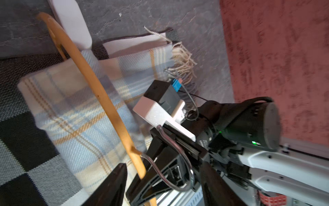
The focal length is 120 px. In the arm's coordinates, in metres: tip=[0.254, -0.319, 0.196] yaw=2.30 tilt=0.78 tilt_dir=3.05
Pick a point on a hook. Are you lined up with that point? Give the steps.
Hook: at (187, 162)
Spot straight below the gripper: (137, 148)
Offset right in the image ≈ 0.058 m
Offset up in the image ≈ -0.021 m
Image right, in the arm's axes = (cos(yaw), sin(yaw)) = (cos(2.30), sin(2.30)) = (-0.666, 0.746)
Image up, in the arm's axes = (-sin(yaw), cos(yaw)) = (-0.746, -0.666)
Move = offset right × image right + offset up × image up = 0.058 × (-0.666, 0.746) + (-0.021) × (-0.746, -0.666) = (-0.023, 0.057) m
Target = tip + move = (0.254, -0.319) + (-0.023, 0.057) = (0.231, -0.262) m
Distance to move = √((-0.023)² + 0.057²) = 0.061 m
Lined up (within 0.02 m)? 0.061 ≥ 0.02, so no
